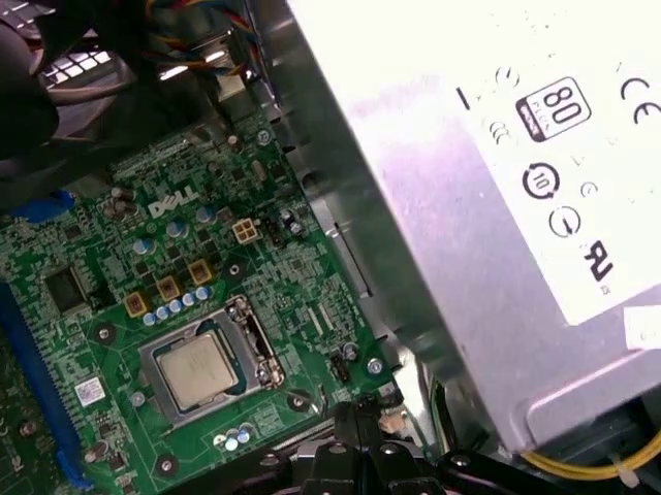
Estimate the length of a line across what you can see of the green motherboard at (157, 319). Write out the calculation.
Actual size ≈ 15.9 cm
Edges: (49, 370), (328, 241)
Size in pixels = √((328 - 49)² + (370 - 241)²) = 307 px
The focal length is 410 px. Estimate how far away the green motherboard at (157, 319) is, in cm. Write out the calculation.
Depth = focal length × actual size / size in pixels = 410 × 15.9 / 307 = 21.2 cm
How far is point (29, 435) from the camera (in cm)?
18.4
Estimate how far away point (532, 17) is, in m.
0.07
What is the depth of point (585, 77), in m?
0.07
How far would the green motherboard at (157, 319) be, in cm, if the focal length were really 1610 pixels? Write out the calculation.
Depth = focal length × actual size / size in pixels = 1610 × 15.9 / 307 = 83.4 cm
